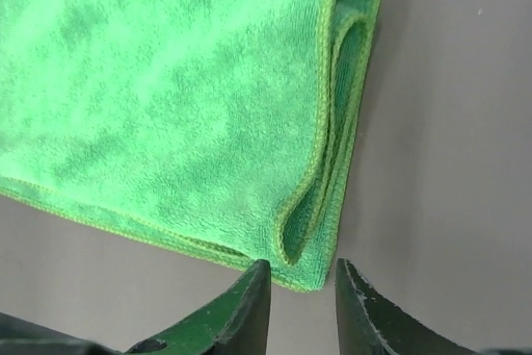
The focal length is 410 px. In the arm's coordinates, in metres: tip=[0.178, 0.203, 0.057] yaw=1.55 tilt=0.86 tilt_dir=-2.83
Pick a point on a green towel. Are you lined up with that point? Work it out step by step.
Green towel: pixel (170, 100)
Where the gripper would land if lowered straight down: (338, 249)
Gap right in the image ≈ -0.089 m
Gap up in the image ≈ 0.072 m
Image right, in the arm's axes = (cos(yaw), sin(yaw)) = (cos(1.55), sin(1.55)) = (0.021, 1.000)
Image up, in the arm's axes = (-sin(yaw), cos(yaw)) = (-1.000, 0.021)
Move = gap right × image right + gap up × image up = -0.089 × (0.021, 1.000) + 0.072 × (-1.000, 0.021) = (-0.074, -0.087) m
Target = tip + move = (0.178, 0.203) + (-0.074, -0.087) = (0.104, 0.116) m
Distance to move = √((-0.074)² + (-0.087)²) = 0.114 m
Lined up (within 0.02 m)? 0.114 ≥ 0.02, so no
